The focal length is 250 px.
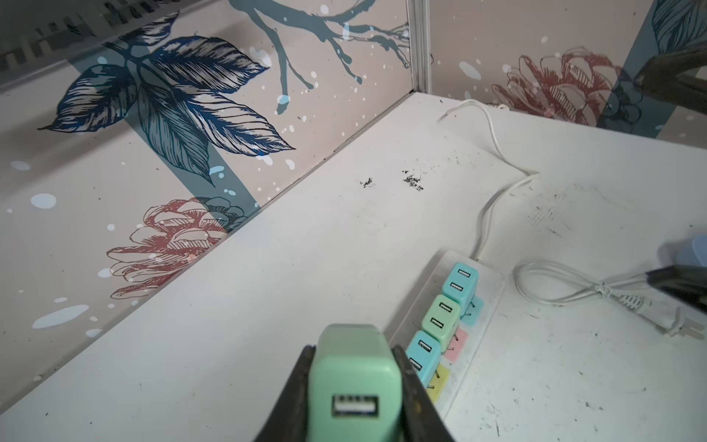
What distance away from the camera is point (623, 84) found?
43.6 centimetres

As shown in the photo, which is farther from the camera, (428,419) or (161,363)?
(161,363)

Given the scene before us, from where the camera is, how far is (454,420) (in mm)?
253

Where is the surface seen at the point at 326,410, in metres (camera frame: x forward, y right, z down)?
(0.065, -0.007, 0.048)

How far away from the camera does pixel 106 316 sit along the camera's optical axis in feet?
1.540

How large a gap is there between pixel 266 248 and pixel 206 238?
6.43 inches

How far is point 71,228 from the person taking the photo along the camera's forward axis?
0.394 metres

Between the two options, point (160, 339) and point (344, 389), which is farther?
point (160, 339)

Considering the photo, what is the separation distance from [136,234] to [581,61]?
2.848ft

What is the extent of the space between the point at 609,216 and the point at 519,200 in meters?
0.107

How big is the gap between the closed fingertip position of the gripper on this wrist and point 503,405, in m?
0.254

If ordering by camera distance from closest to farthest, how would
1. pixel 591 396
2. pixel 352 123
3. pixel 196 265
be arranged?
pixel 591 396 → pixel 196 265 → pixel 352 123

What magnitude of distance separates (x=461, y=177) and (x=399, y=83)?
390 millimetres

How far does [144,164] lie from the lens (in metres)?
0.423

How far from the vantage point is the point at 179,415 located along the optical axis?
0.322 meters

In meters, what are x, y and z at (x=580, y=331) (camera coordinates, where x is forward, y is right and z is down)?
(0.272, 0.251, 0.119)

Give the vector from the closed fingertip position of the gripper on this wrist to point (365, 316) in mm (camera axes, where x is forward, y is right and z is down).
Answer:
(247, 20, 79)

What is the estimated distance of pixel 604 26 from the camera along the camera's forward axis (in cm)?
40.7

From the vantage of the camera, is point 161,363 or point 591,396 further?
point 161,363

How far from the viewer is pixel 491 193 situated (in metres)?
0.419

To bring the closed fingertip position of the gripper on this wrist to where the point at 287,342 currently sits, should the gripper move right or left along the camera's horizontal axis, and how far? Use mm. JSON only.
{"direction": "left", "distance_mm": 90}

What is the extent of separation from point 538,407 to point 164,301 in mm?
564

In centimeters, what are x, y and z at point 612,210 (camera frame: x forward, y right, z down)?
(34.8, 36.6, -0.7)

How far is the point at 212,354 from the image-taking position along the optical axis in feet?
1.190

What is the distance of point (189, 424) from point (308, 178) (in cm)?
43.2

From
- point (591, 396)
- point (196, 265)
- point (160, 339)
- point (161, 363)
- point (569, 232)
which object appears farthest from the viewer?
point (196, 265)

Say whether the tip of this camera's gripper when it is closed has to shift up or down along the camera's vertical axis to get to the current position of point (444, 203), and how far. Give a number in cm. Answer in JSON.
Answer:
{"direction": "up", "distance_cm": 7.1}
